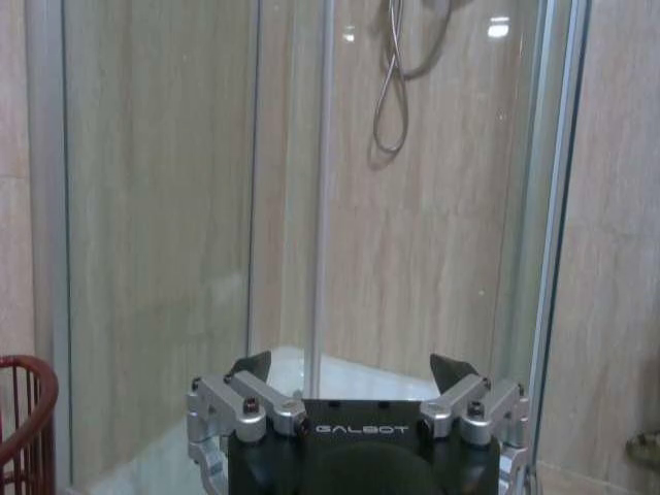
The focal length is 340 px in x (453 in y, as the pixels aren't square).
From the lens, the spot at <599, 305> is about 1.03 metres away.
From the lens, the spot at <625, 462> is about 1.03 metres away.
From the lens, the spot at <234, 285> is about 1.02 metres away.
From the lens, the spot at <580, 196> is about 1.04 metres away.
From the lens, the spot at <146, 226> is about 0.70 metres away.
